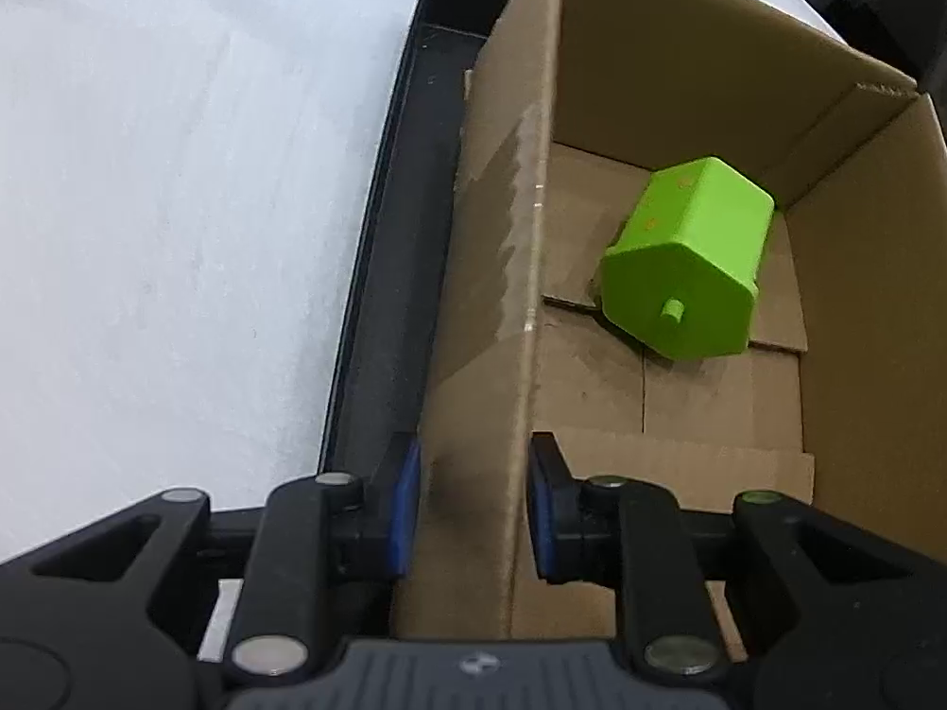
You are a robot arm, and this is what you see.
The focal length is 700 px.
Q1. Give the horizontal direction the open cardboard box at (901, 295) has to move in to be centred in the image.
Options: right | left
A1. left

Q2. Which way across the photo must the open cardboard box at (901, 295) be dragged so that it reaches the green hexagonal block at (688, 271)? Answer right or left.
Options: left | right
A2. left

